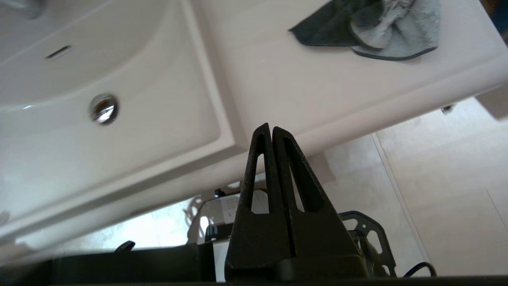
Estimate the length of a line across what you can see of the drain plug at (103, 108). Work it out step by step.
True span ~ 7.0 cm
Edges: (99, 123), (109, 93)
Apparent span = sqrt((109 - 99)**2 + (123 - 93)**2) = 32 px
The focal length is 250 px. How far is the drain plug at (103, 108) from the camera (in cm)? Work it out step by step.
Distance from the camera = focal length * true span / apparent span = 250 * 7.0 / 32 = 54.7 cm
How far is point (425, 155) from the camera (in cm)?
105.5
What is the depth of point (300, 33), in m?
0.393
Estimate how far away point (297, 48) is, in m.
0.397
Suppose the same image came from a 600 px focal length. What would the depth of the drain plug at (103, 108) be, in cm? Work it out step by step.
Distance from the camera = focal length * true span / apparent span = 600 * 7.0 / 32 = 131.2 cm
